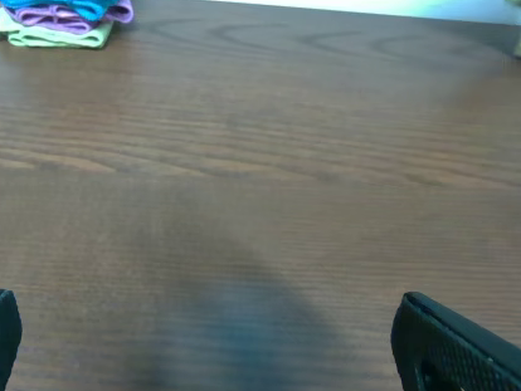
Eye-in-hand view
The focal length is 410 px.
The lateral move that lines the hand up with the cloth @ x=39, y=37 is 17.6 centimeters to the left.
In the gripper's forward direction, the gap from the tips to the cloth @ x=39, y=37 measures 38.3 centimeters.
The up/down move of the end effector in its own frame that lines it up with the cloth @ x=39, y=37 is 0.6 centimeters up.
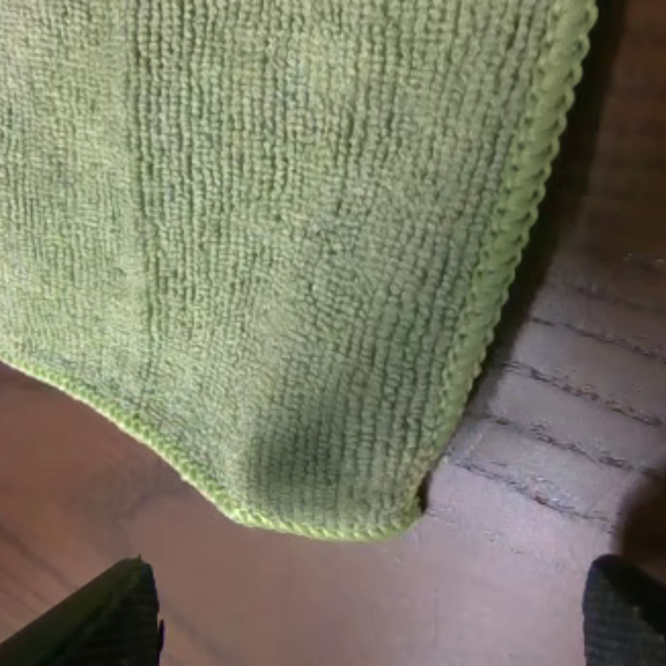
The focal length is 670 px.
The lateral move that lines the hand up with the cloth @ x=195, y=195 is 2.9 centimeters to the left.
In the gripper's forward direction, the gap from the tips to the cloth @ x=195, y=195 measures 4.2 centimeters.
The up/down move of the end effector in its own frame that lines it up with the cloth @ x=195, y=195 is 5.1 centimeters up.
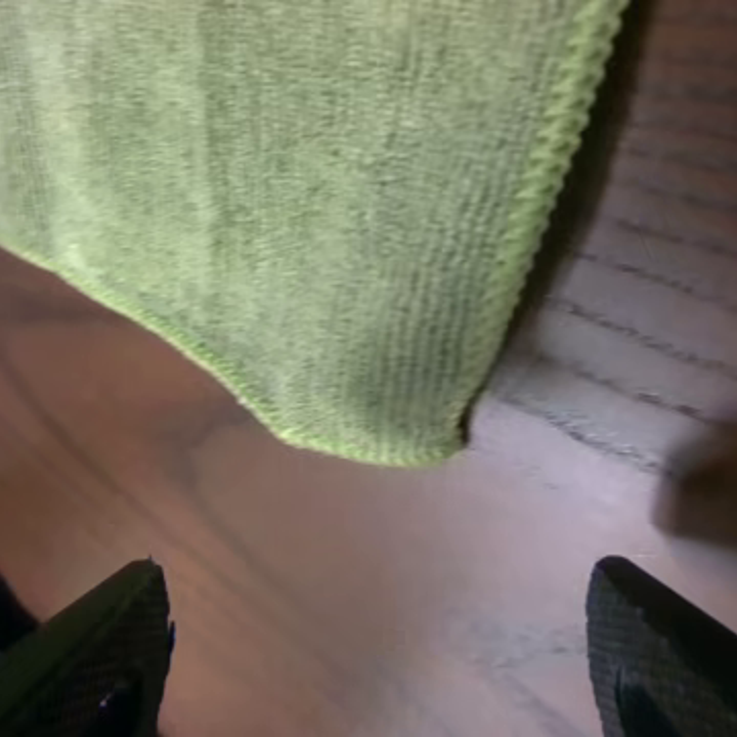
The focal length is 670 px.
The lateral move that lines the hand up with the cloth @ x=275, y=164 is 1.7 centimeters to the left.
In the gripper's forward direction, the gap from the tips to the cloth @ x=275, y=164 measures 5.2 centimeters.
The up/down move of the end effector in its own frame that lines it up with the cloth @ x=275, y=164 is 5.4 centimeters up.
